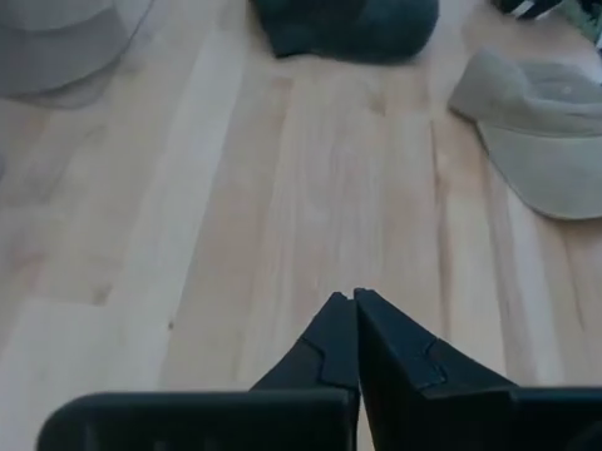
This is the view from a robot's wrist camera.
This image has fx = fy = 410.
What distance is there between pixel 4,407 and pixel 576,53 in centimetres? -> That's roughly 65.9 cm.
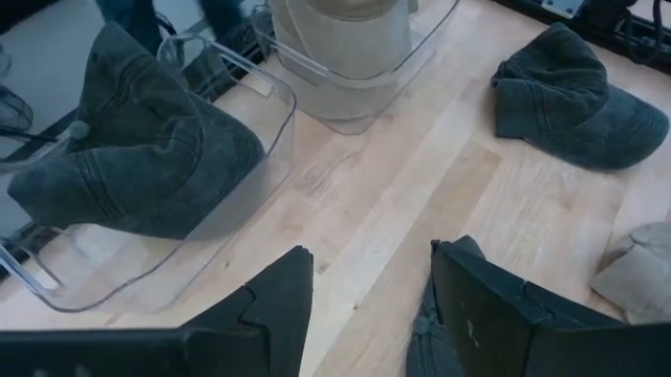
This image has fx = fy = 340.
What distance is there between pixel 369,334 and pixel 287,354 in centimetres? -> That's roughly 27.1 cm.
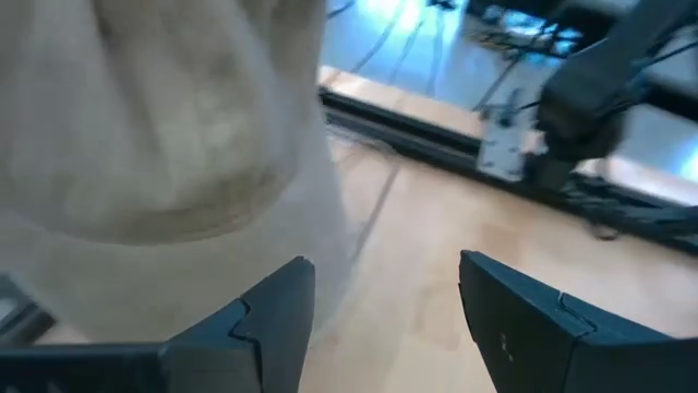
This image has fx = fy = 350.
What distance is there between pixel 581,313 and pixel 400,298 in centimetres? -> That's roughly 27.1 cm.
